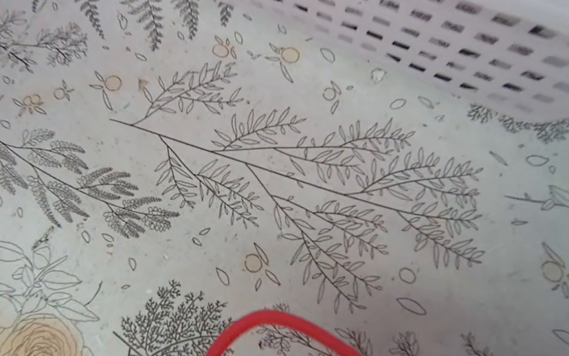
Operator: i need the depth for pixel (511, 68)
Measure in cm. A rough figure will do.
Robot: about 18 cm
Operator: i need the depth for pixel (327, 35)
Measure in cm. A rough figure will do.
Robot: about 22 cm
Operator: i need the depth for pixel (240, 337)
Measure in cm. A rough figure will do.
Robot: about 19 cm
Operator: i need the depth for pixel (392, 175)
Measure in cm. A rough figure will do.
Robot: about 22 cm
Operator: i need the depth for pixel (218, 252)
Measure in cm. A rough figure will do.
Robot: about 20 cm
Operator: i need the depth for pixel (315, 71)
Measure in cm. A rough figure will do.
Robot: about 23 cm
